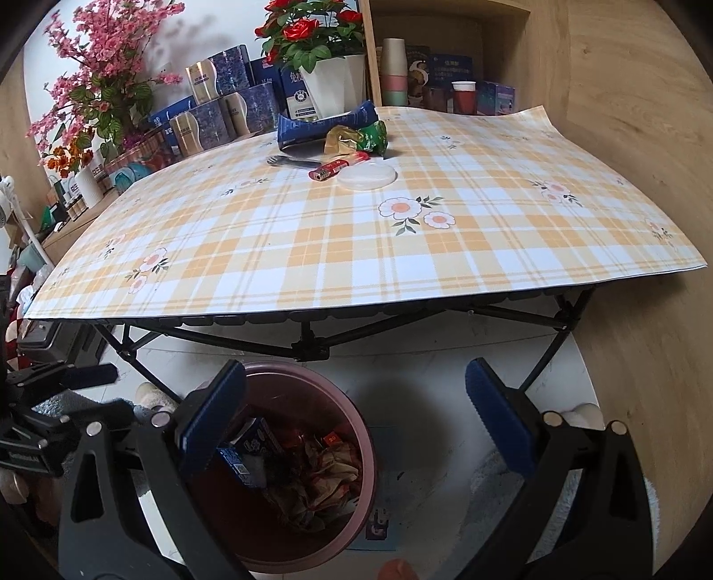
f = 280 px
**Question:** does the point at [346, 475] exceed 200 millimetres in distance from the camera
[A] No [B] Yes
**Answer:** [B]

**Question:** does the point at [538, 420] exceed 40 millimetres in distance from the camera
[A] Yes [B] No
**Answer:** [A]

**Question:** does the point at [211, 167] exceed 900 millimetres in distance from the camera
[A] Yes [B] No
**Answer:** [B]

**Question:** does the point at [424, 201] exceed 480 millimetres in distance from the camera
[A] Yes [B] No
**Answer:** [B]

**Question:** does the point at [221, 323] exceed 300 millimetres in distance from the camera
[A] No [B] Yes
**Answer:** [A]

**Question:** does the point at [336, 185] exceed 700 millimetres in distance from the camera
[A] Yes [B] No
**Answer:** [B]

